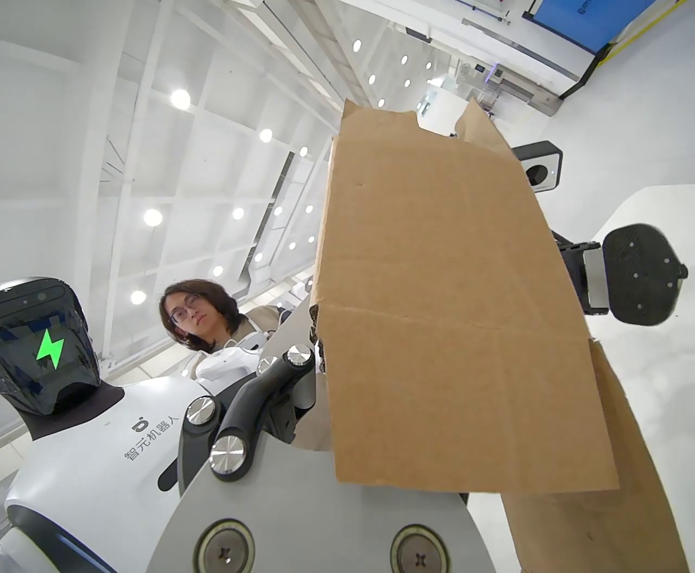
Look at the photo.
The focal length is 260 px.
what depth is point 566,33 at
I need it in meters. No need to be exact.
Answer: Approximately 2.56m.
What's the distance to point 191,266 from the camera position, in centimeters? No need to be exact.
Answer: The camera is 414cm from point 191,266.
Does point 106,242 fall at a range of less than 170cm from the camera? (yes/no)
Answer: No
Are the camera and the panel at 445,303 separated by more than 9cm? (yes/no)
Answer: No
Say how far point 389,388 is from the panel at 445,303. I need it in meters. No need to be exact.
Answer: Close to 0.03m.
